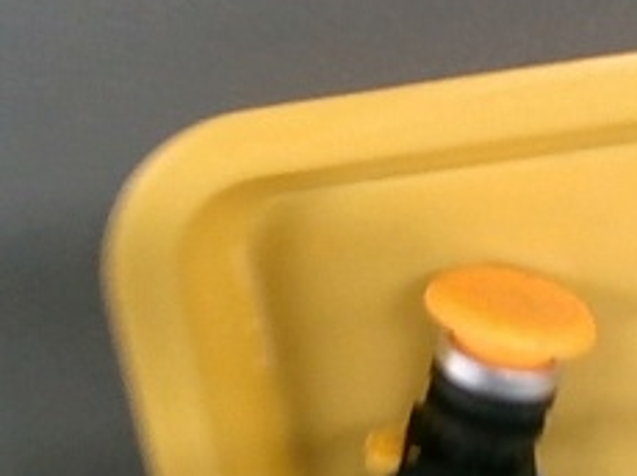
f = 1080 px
Judging from the image, the yellow-orange cap near column 508, row 316 is about 39 mm long.
The yellow-orange cap near column 508, row 316 has a depth from the camera of 234 mm.
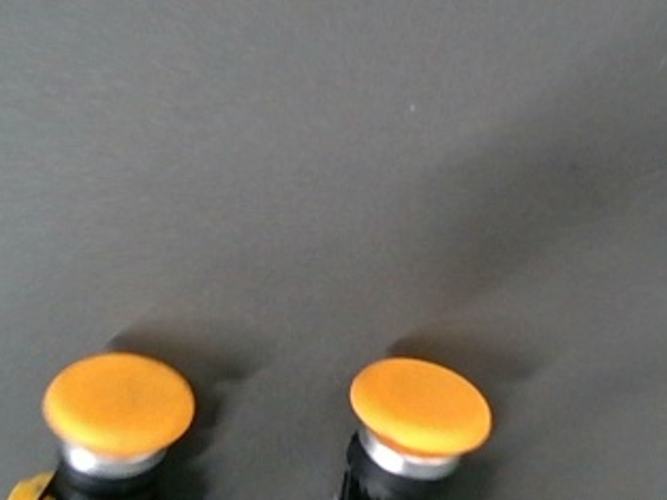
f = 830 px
The yellow-orange cap near column 116, row 402 has a depth from the camera of 222 mm.
